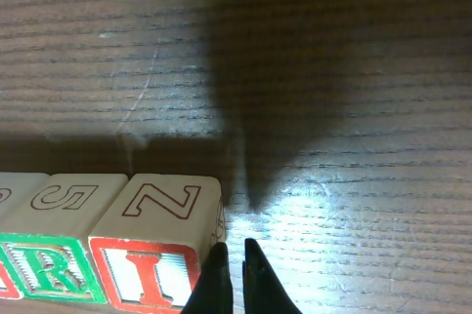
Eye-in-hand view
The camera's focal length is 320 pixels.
What size is the cube near (157, 231) along its longest edge in centimetres? Use a full sentence.
Answer:
Based on the photo, the length of the cube near (157, 231) is estimated at 4.4 cm.
What distance separates the cube near (157, 231) from the camera in centimetres? Use a full sentence.
Answer:
In camera coordinates, the cube near (157, 231) has a depth of 8.0 cm.
